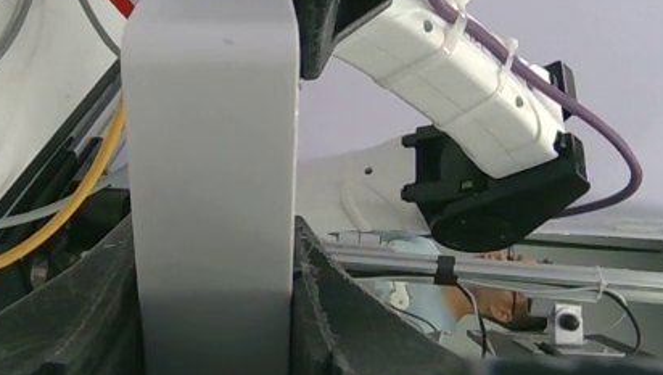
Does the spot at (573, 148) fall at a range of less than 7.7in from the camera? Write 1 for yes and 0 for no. 0
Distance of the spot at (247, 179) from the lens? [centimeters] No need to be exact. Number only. 9
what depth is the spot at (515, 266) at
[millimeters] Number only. 1001
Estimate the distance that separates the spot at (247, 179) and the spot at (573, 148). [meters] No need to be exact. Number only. 0.39
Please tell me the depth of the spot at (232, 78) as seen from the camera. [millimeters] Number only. 85
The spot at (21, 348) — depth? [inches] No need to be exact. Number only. 3
